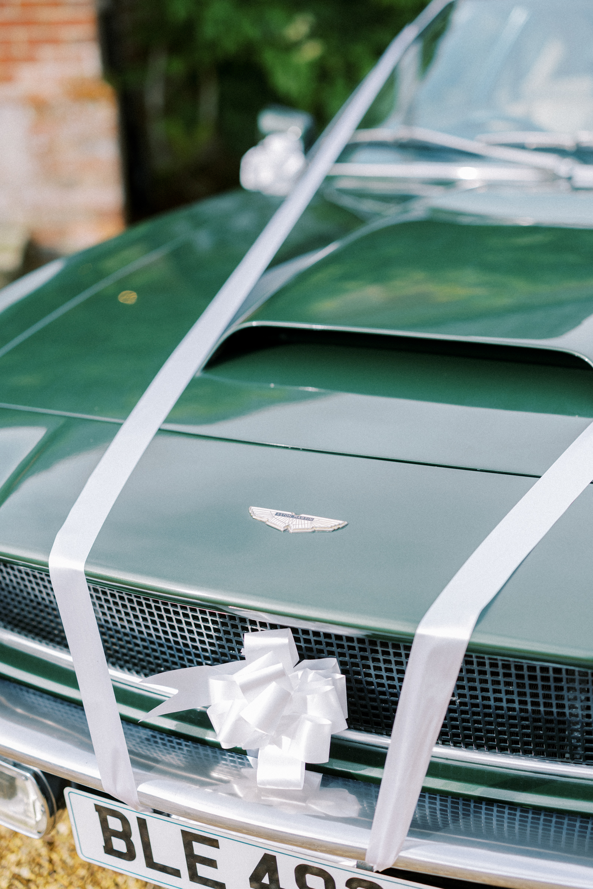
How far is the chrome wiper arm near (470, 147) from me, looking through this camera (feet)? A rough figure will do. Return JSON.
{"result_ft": 6}

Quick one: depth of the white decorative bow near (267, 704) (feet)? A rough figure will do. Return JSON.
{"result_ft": 4}

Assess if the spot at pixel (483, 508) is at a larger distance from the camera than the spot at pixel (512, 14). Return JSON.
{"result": false}

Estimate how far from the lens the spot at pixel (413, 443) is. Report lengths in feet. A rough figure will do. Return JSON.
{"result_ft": 4}

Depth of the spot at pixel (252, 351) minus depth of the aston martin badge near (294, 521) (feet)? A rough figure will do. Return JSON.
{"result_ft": 1}

